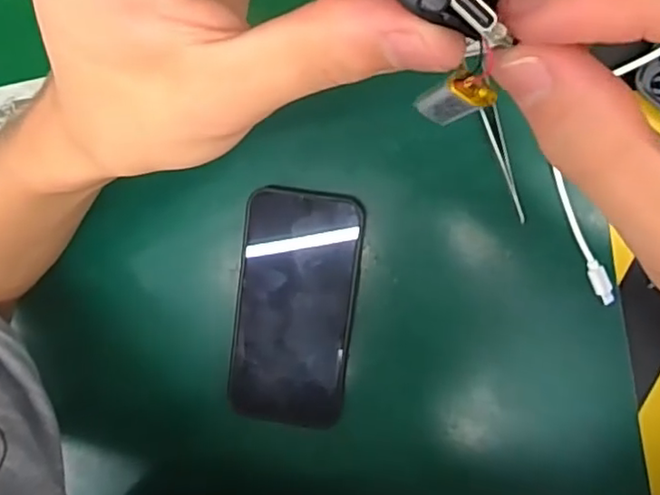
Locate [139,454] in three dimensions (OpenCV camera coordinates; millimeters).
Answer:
(-138, 149, 436)

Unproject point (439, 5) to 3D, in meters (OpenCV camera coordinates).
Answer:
(0.019, -0.041, 0.106)

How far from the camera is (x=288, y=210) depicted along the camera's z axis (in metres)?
0.384

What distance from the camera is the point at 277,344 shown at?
39.1 centimetres

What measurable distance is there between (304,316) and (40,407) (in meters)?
0.163

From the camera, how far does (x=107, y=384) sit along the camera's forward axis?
0.438 metres

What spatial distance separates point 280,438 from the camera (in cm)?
44.9

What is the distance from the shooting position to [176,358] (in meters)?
0.444

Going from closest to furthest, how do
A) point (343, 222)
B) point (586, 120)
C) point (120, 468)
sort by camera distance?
point (586, 120)
point (343, 222)
point (120, 468)

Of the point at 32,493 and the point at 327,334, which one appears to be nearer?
the point at 32,493

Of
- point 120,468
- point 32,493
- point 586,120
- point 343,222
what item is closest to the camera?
point 586,120

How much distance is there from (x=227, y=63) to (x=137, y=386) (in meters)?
0.358

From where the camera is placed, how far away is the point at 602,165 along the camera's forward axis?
0.127m

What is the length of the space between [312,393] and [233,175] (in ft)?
0.497

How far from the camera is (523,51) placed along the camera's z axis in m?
0.120

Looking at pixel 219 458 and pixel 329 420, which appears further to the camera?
pixel 219 458

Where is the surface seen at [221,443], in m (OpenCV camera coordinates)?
(-0.079, 0.143, 0.444)

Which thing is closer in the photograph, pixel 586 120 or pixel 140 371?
pixel 586 120

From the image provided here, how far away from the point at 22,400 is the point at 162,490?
136mm

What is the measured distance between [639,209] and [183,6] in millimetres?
107

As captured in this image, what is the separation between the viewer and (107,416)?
43.6 centimetres

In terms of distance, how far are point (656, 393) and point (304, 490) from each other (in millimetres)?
242

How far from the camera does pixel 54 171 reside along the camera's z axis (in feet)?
0.640
